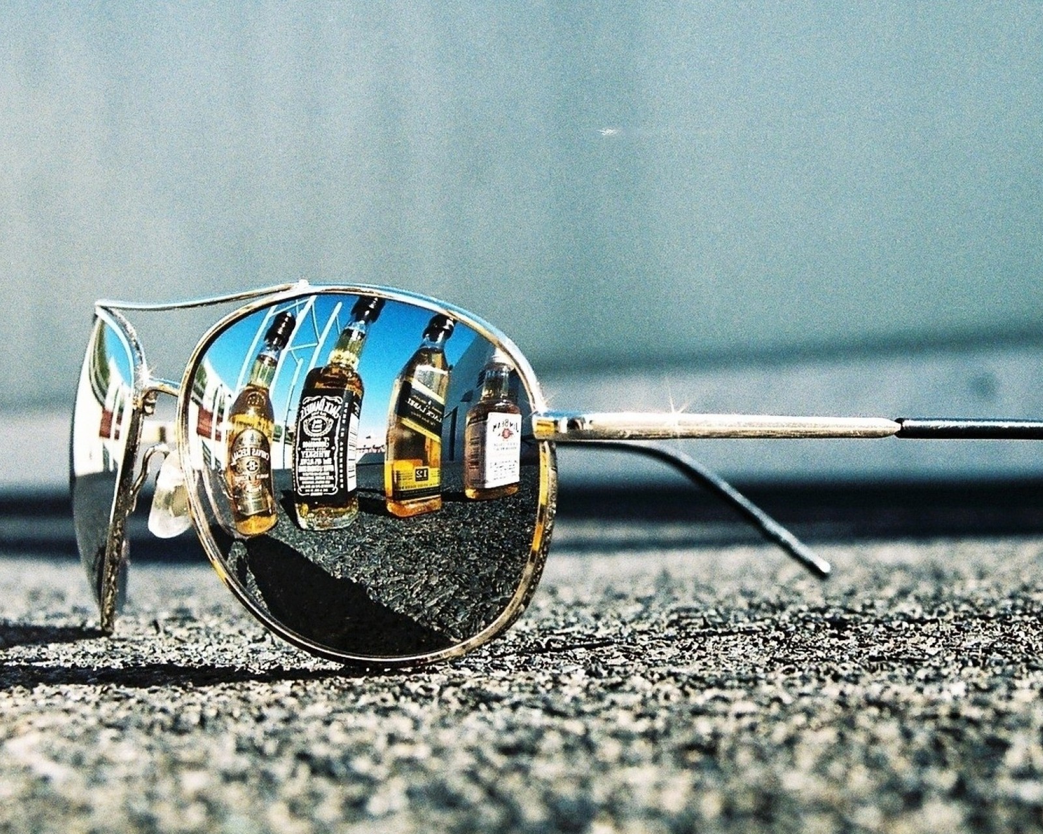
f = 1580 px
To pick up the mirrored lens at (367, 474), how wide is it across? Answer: Around 5.3 centimeters, I'd say.
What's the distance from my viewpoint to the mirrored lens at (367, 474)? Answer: About 21.2 centimeters.
